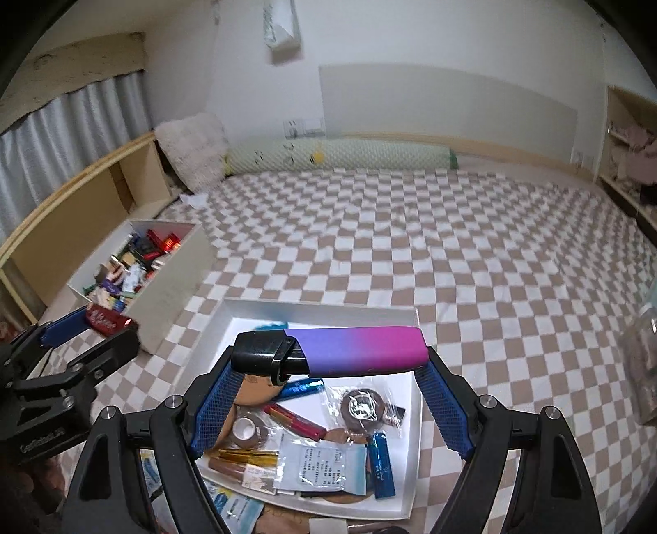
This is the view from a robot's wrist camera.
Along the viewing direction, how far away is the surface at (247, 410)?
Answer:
10.9 inches
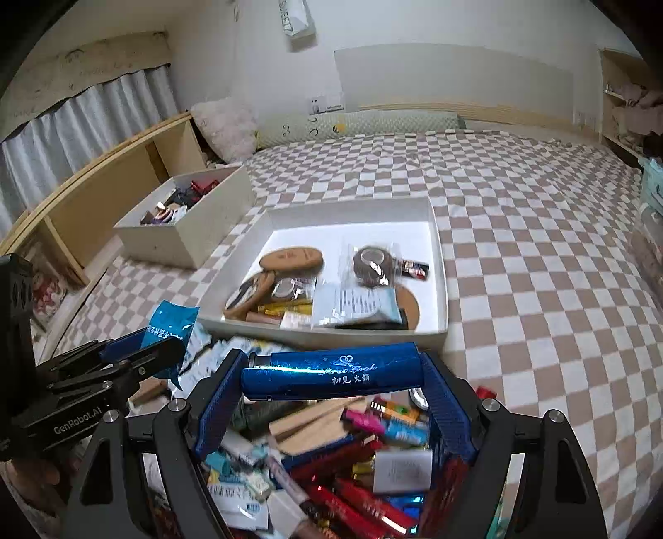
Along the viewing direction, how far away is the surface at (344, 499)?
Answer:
6.0 inches
